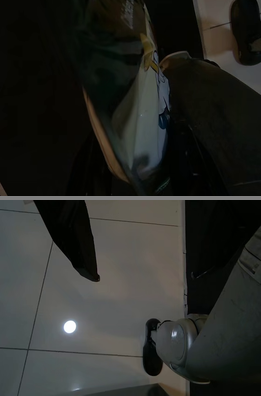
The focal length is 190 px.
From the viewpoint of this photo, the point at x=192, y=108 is 133 mm away.
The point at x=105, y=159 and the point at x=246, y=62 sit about 603 mm from each other.
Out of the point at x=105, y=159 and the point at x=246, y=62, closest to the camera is the point at x=105, y=159.
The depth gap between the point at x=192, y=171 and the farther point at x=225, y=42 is 463 mm.
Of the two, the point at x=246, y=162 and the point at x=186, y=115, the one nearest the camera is the point at x=246, y=162.
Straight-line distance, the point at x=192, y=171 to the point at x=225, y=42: 558 mm.
